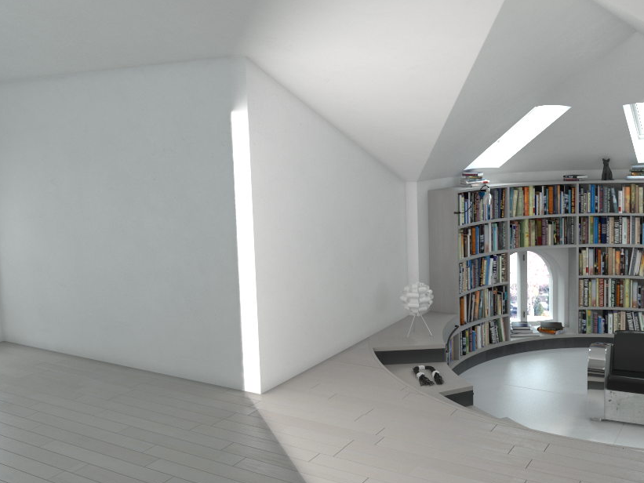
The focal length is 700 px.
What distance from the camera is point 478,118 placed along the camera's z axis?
6.12m

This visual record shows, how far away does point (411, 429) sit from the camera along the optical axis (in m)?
4.76

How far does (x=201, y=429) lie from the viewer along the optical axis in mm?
4937

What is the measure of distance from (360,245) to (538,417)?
2.32m

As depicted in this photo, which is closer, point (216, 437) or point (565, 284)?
point (216, 437)

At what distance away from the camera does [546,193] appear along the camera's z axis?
27.1ft

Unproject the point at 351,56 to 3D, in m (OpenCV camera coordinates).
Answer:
(0.21, -1.30, 4.82)

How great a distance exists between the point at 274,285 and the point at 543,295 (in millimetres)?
23767

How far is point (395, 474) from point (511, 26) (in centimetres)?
282

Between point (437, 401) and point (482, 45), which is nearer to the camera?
point (482, 45)

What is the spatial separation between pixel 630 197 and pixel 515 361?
2.42 metres

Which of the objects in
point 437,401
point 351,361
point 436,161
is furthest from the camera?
point 436,161

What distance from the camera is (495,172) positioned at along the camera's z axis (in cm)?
831

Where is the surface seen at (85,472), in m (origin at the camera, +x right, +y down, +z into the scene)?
(-1.44, 1.41, 4.39)

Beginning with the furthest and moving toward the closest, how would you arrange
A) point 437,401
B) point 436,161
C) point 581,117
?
point 581,117, point 436,161, point 437,401

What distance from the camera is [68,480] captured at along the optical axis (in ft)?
14.1

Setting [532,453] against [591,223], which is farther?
[591,223]

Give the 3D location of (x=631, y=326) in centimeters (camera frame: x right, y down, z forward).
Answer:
(375, 103, 832)

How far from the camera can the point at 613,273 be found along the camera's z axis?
8324 mm

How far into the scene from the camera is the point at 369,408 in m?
5.15

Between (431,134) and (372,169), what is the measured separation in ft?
3.32

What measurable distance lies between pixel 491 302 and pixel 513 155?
1742mm

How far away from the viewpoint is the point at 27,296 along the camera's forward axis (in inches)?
278
